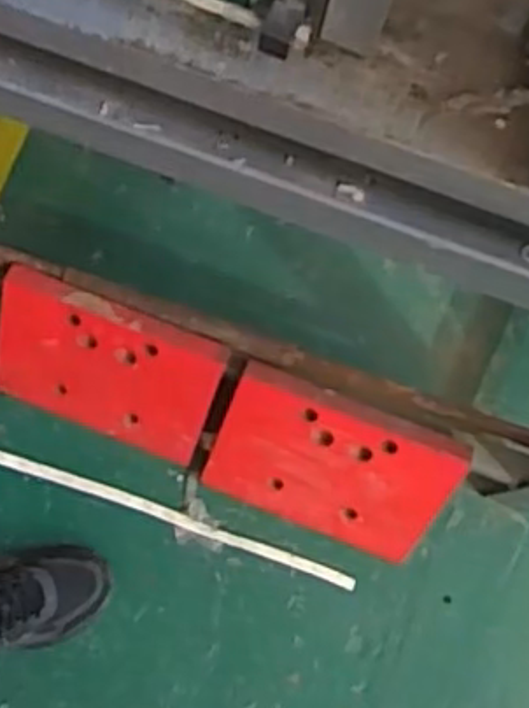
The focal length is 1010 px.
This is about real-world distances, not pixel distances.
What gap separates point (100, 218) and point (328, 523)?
0.51 meters

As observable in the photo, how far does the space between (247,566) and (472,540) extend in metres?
0.28

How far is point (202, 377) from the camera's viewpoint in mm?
1160

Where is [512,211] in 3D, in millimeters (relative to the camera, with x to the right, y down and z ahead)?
(137, -79, 601)

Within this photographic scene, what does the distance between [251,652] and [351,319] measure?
17.73 inches

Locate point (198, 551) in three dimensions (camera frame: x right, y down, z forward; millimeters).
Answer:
(-84, 251, 1266)

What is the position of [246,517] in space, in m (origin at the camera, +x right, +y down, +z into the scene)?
(-0.025, 0.209, 1.274)

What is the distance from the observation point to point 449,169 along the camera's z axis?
22.79 inches

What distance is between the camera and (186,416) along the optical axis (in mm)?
1219

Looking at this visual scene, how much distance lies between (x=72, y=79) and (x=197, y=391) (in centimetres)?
58.2

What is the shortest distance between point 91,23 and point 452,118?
20.6 centimetres

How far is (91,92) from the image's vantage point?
646mm

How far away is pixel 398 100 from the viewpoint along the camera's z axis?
0.58 m

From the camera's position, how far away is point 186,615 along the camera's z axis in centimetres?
124.6

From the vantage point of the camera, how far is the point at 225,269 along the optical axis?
1.37 m

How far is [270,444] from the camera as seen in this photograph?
3.958 ft

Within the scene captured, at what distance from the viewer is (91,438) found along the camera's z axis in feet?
4.21
